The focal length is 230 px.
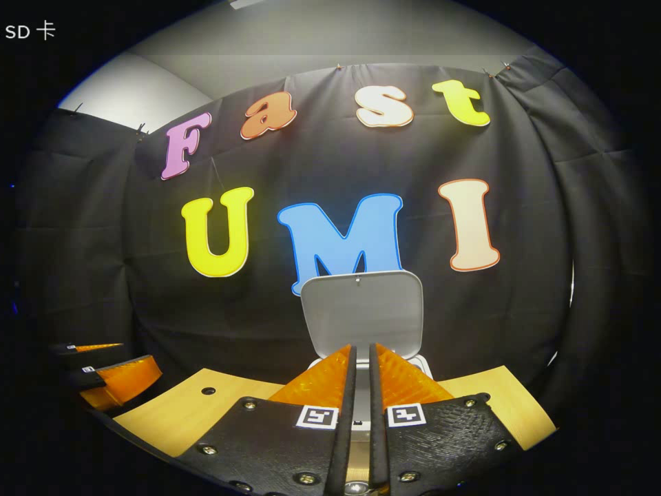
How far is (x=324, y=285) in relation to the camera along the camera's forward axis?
0.323 meters

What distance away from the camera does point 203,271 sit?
65.4cm

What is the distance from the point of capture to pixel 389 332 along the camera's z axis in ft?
1.051

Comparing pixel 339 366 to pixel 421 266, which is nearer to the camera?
pixel 339 366

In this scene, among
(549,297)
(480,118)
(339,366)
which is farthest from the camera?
(480,118)

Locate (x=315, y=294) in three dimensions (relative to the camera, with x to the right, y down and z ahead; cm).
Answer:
(-2.4, 8.0, 32.8)

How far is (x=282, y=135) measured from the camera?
61.4 centimetres

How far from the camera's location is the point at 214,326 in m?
0.675

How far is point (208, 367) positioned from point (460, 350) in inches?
38.13

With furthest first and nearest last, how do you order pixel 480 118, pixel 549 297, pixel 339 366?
pixel 480 118, pixel 549 297, pixel 339 366

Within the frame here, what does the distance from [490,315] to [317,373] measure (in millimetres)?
666

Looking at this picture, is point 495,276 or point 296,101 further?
point 296,101

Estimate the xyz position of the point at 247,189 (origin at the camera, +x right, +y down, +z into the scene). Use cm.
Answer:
(-26.2, -20.2, 62.9)

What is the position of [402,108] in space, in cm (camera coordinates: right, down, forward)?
(21.1, -52.3, 55.5)

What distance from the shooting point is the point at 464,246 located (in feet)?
1.761

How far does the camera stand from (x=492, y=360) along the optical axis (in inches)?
19.80

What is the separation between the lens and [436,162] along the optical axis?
54.5 cm

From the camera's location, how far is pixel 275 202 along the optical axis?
2.028ft

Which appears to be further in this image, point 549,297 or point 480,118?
point 480,118

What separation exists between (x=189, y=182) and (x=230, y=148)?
21.2 cm

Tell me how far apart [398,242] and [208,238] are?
0.594 meters

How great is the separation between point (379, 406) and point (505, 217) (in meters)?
0.697

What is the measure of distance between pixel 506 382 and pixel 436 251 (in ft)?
1.802
